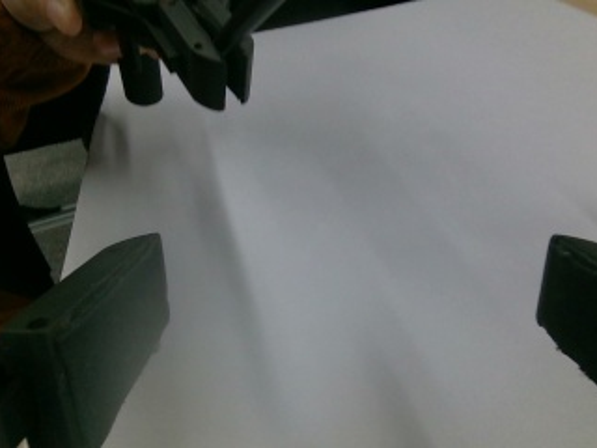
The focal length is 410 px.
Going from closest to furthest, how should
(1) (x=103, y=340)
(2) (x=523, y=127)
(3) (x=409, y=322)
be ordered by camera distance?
(1) (x=103, y=340) < (3) (x=409, y=322) < (2) (x=523, y=127)

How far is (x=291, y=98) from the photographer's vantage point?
360 mm

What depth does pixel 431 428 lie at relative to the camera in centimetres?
15.9

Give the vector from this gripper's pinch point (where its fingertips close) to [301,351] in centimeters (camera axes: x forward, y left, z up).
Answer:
(7.8, 1.2, -5.4)

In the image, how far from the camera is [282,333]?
0.198 metres

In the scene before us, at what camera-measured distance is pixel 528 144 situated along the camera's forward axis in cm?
27.2

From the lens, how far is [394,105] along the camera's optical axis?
1.078 ft

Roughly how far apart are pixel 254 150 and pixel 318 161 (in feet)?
0.172

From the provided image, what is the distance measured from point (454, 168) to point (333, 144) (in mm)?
89

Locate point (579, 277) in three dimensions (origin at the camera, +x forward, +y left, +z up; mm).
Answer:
(78, -56, -11)

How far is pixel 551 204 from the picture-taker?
231mm

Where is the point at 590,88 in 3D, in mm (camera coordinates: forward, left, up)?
(309, -232, 107)

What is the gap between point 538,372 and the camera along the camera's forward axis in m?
0.167

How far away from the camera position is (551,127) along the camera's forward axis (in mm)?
281

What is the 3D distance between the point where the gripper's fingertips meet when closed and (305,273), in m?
0.112

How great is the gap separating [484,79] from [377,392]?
0.287 meters

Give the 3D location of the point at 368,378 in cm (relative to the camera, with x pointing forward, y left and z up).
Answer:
(17.7, -3.1, -6.8)

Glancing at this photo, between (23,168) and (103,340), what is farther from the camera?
(23,168)

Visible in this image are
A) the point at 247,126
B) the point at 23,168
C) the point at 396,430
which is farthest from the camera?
the point at 23,168

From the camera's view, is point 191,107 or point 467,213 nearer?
point 467,213

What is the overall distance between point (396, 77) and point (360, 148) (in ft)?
0.363

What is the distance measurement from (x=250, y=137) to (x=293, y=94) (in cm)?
7.0

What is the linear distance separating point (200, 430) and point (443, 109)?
277 mm

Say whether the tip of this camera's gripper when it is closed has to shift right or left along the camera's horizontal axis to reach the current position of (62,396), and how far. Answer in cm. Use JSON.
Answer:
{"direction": "left", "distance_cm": 4.5}

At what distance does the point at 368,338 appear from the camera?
0.622ft

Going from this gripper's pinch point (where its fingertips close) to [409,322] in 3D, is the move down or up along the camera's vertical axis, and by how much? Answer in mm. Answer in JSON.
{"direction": "down", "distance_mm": 41}

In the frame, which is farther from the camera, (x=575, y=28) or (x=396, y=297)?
(x=575, y=28)
